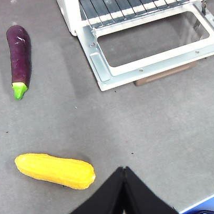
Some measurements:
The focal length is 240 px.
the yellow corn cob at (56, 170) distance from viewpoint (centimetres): 37.8
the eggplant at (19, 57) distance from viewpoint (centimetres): 47.8
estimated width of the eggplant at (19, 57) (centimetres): 4.2
